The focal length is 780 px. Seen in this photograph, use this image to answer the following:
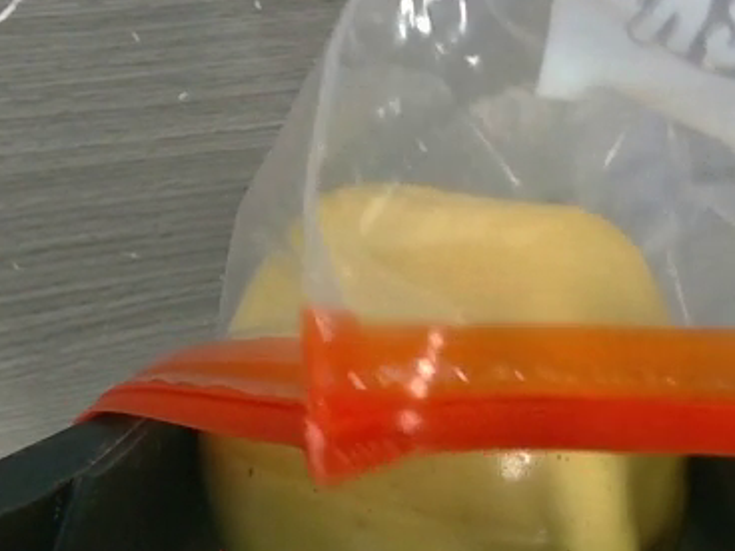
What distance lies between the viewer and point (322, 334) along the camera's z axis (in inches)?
4.24

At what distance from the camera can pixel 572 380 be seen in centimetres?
9.6

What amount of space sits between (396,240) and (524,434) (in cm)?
3.9

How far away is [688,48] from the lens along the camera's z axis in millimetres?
295

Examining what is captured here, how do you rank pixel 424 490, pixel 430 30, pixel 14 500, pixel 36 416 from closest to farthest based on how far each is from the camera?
pixel 14 500
pixel 424 490
pixel 36 416
pixel 430 30

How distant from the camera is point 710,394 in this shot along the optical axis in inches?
3.56

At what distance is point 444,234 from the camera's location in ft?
0.399

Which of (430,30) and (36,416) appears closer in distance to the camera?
(36,416)

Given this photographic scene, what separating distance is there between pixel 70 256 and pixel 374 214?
6.74 inches

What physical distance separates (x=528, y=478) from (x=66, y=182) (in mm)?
212

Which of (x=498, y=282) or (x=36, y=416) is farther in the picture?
(x=36, y=416)

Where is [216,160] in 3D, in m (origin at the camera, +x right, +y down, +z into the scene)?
(-0.051, -0.039, 0.276)

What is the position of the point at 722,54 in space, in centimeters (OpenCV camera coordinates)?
(13.9, -8.7, 29.5)

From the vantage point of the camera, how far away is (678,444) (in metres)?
0.092

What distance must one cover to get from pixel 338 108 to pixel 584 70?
0.315 feet

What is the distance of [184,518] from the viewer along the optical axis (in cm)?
11.6

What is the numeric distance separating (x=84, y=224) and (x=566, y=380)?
0.686ft

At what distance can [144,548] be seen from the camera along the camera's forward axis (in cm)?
10.2

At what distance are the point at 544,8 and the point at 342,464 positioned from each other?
0.240 m

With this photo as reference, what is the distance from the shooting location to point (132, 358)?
267 mm

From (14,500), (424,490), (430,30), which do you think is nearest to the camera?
(14,500)

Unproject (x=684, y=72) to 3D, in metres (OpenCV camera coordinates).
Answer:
(0.124, -0.079, 0.295)

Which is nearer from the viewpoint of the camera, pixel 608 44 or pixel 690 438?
pixel 690 438
